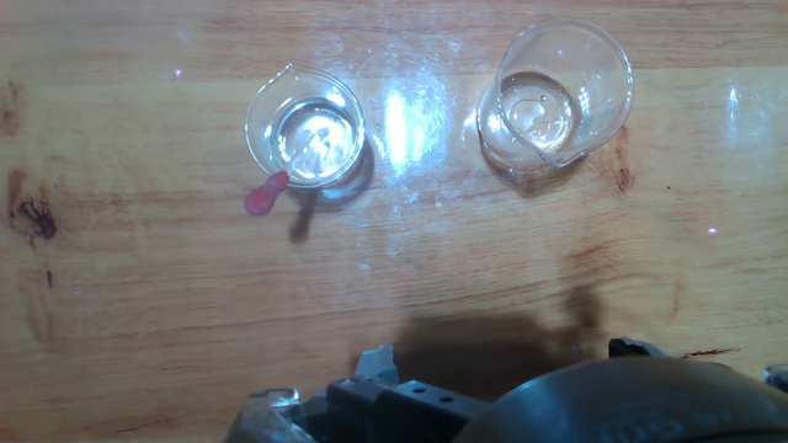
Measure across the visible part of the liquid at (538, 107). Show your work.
Physical size ≈ 4.7 cm
Opposite edges: (515, 131), (560, 86)
Size in pixels = sqrt((560 - 515)^2 + (131 - 86)^2) = 64 px
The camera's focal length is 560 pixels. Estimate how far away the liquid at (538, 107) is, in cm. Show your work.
Depth = focal length * physical size / size in pixels = 560 * 4.7 / 64 = 41.1 cm
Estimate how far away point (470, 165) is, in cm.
42.3
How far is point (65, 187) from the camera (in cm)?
42.4
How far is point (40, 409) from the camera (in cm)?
43.0
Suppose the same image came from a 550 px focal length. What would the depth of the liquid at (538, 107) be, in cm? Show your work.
Depth = focal length * physical size / size in pixels = 550 * 4.7 / 64 = 40.4 cm
